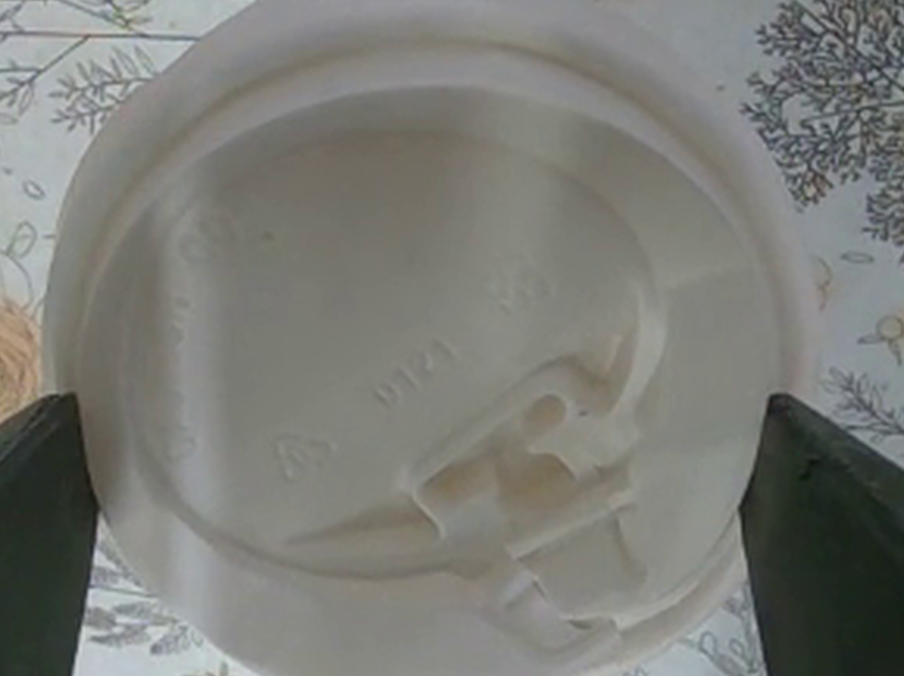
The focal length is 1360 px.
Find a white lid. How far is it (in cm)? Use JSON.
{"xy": [426, 302], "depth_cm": 13.8}
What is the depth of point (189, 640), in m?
0.385
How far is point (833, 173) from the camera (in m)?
0.323
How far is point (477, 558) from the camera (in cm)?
14.9
